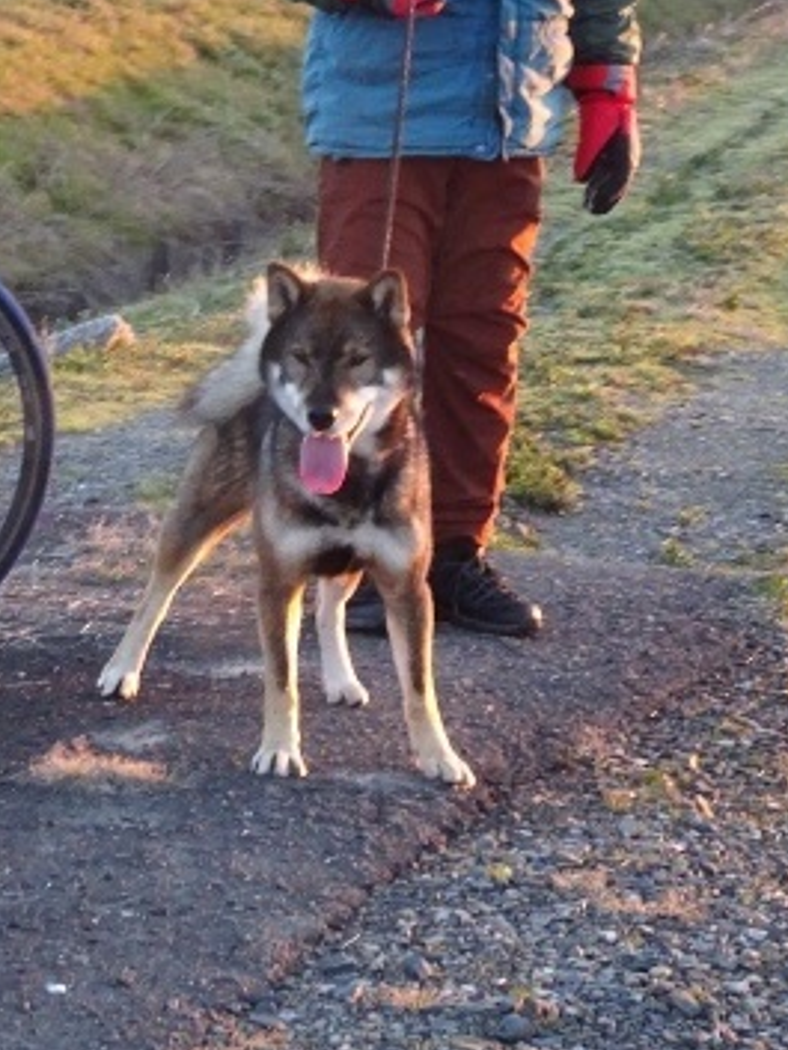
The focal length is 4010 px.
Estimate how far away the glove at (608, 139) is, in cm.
610.0
